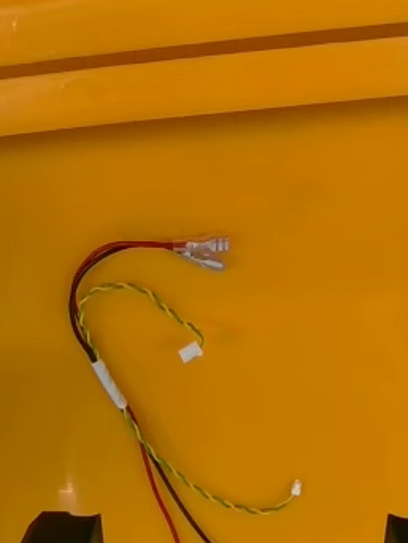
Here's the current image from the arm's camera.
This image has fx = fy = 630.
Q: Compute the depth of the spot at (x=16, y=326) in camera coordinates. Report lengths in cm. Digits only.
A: 26.8
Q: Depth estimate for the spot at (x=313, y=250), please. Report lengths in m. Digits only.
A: 0.244
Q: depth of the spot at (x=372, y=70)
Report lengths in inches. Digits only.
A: 6.0
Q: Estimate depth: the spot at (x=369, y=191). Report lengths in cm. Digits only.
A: 23.4
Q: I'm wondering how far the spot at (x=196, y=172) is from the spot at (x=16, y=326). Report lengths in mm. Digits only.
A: 101
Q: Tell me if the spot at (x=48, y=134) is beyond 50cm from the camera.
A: no
